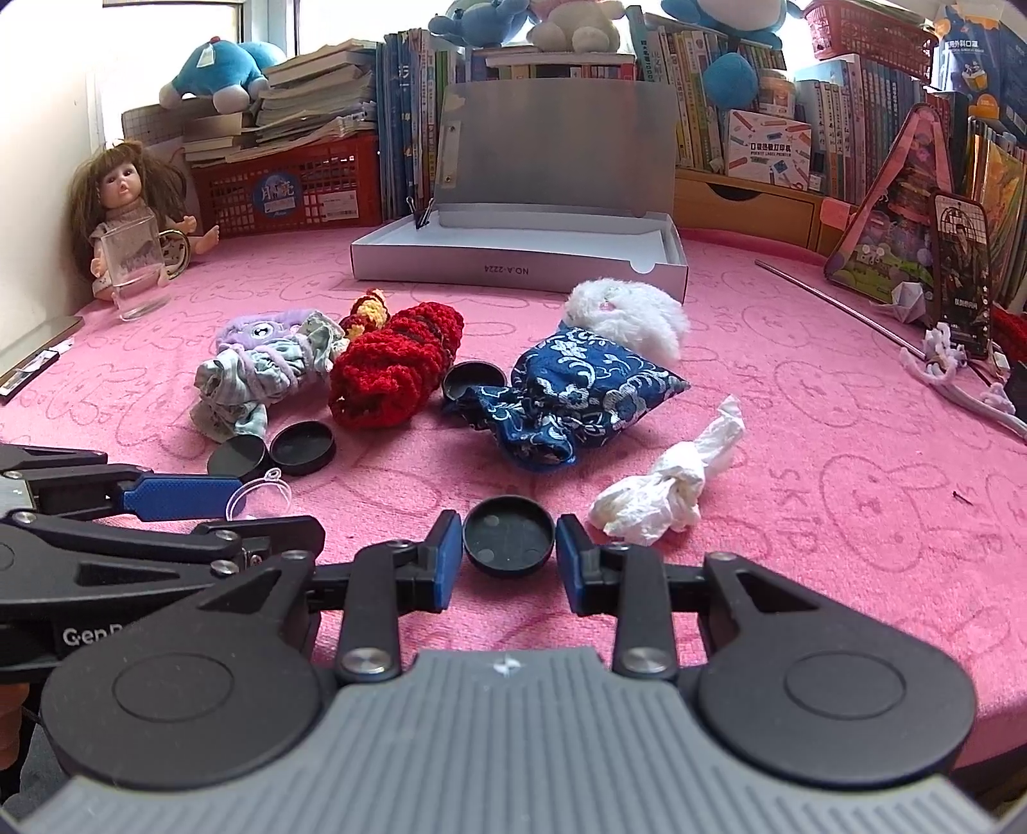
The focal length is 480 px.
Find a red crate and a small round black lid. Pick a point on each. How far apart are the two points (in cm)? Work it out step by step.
Red crate: at (326, 183), depth ≈ 63.2 cm
Small round black lid: at (508, 534), depth ≈ 15.6 cm
Offset in the image plane ≈ 47.1 cm
Depth offset = 63.2 - 15.6 = 47.6 cm
Straight-line distance = √(offset in the image plane² + depth offset²) = √(47.1² + 47.6²) = 67.0 cm
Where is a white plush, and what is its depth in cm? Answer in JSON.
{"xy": [633, 314], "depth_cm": 25.4}
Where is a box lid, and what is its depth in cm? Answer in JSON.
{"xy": [586, 143], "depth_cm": 54.0}
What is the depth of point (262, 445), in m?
0.207
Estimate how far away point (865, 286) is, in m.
0.421
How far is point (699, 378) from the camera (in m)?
0.276
